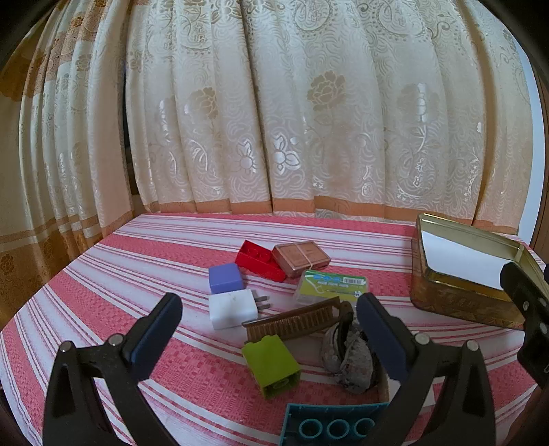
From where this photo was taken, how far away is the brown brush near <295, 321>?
approximately 175 millimetres

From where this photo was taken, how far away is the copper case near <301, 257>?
approximately 253 millimetres

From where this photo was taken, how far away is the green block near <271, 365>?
approximately 127 millimetres

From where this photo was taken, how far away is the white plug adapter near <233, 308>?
approximately 195 millimetres

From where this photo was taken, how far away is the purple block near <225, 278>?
approximately 238 millimetres

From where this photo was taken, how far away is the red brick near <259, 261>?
approximately 246 millimetres

